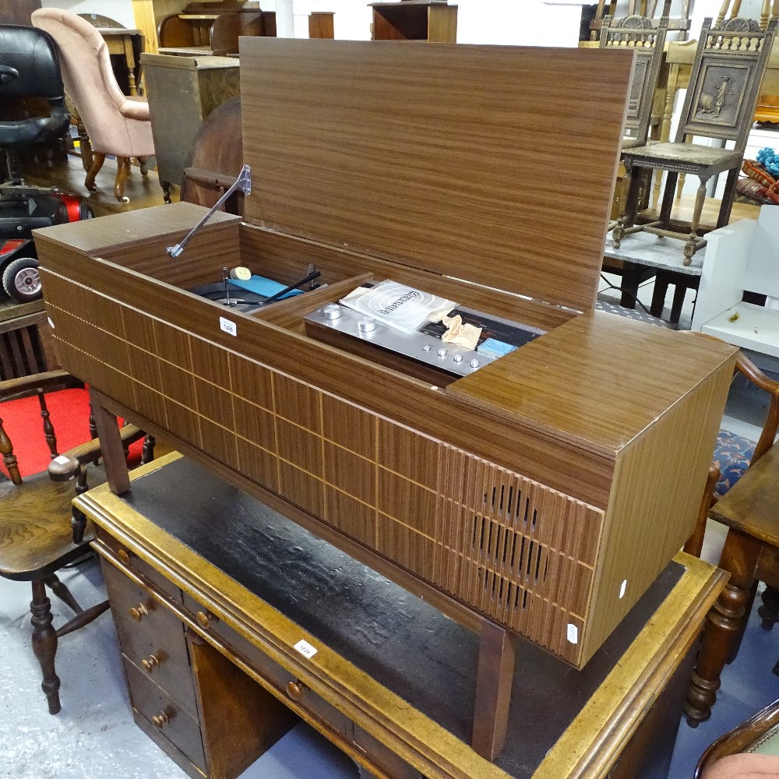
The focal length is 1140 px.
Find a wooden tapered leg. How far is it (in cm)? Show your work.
Pixel: (723, 625)
Endpoints: (693, 726), (748, 536)
Span in pixels = sqrt((748 - 693)^2 + (726 - 536)^2) = 198 px
Real span: about 50.1 cm
Depth = focal length * real span / span in pixels = 1140 * 50.1 / 198 = 288.5 cm
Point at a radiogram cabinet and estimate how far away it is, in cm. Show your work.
Pixel: (368, 426)
Endpoints: (162, 206), (681, 543)
Span in pixels = sqrt((681 - 162)^2 + (543 - 206)^2) = 619 px
Real span: about 108.1 cm
Depth = focal length * real span / span in pixels = 1140 * 108.1 / 619 = 199.1 cm
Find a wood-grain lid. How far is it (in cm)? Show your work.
Pixel: (440, 156)
Endpoints: (244, 118), (611, 187)
Span in pixels = sqrt((611 - 244)^2 + (187 - 118)^2) = 373 px
Real span: about 69.8 cm
Depth = focal length * real span / span in pixels = 1140 * 69.8 / 373 = 213.3 cm
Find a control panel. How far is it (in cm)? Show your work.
Pixel: (430, 338)
Endpoints: (304, 317), (542, 333)
Span in pixels = sqrt((542 - 304)^2 + (333 - 317)^2) = 239 px
Real span: about 43.8 cm
Depth = focal length * real span / span in pixels = 1140 * 43.8 / 239 = 208.9 cm
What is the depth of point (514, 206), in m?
2.04
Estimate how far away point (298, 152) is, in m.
2.41
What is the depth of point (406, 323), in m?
2.13
